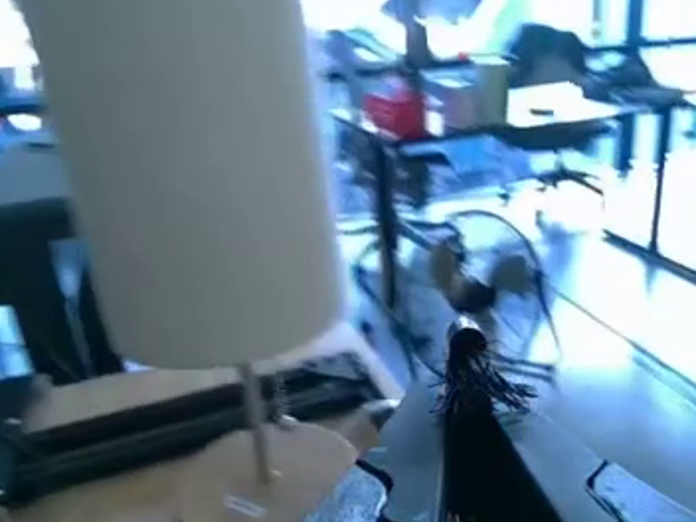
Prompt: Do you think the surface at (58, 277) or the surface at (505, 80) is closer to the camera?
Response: the surface at (58, 277)

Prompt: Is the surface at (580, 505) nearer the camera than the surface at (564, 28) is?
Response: yes

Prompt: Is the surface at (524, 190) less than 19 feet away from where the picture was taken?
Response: yes

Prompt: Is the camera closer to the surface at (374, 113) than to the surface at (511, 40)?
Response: yes

